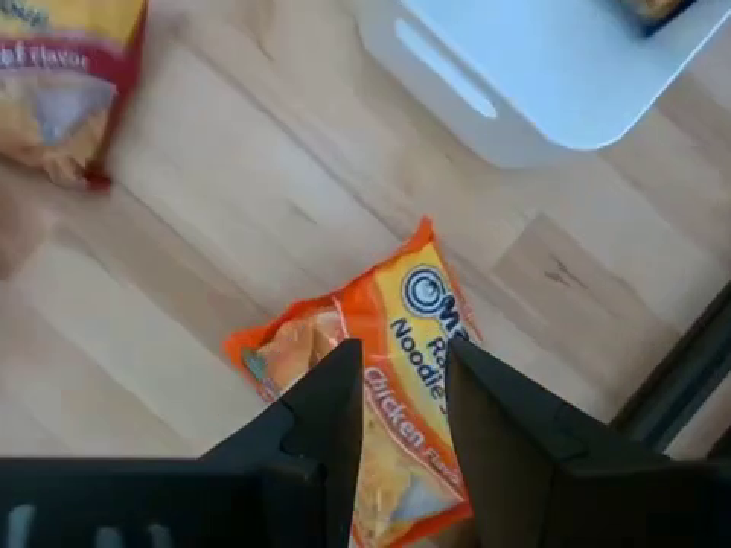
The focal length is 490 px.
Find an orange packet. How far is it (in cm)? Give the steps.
Pixel: (399, 309)
Edge pixels: (331, 293), (465, 516)
Size in pixels = √((465 − 331)² + (516 − 293)²) = 260 px
Real size ≈ 12.2 cm
Depth = focal length × real size / size in pixels = 490 × 12.2 / 260 = 23.0 cm
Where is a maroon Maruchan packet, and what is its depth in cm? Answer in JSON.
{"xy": [9, 73], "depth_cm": 21.4}
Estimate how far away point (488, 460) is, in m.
0.08
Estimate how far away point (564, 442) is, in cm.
6.2
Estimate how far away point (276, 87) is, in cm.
25.3
